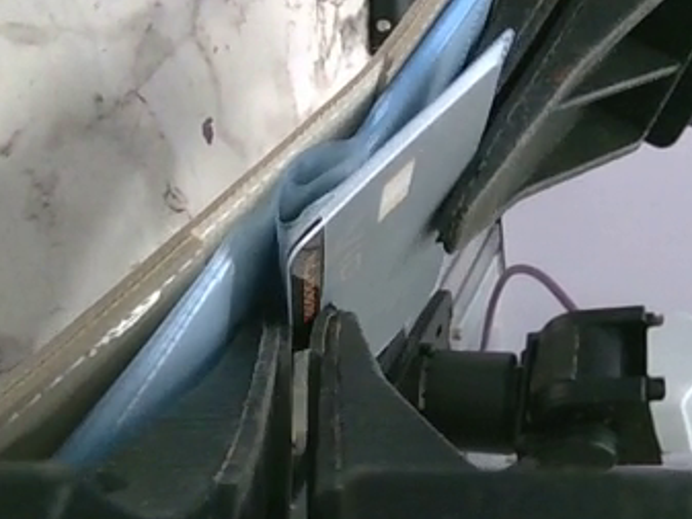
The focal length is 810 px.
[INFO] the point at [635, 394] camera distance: 42 cm.
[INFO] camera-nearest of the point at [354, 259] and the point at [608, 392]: The point at [354, 259].
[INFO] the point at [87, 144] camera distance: 22 cm.
